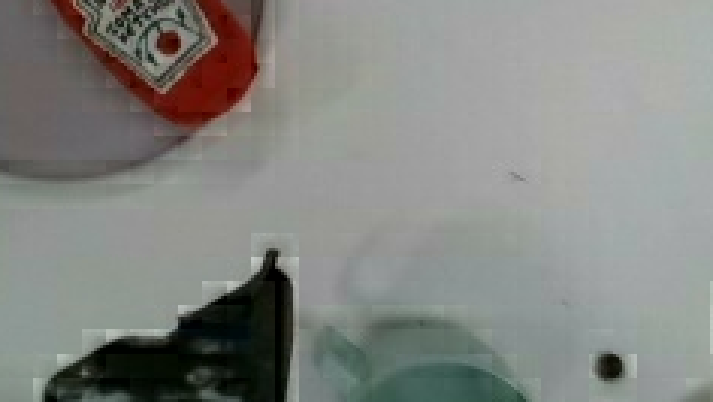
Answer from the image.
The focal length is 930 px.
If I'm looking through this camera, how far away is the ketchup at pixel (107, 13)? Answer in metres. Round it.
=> 0.46 metres
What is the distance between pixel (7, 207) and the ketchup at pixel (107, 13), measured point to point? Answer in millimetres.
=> 150 millimetres
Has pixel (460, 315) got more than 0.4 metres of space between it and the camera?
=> yes
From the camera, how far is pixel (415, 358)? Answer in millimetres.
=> 539 millimetres
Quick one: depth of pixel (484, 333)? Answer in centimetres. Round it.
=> 56 centimetres
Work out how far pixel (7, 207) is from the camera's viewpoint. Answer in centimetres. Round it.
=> 54 centimetres
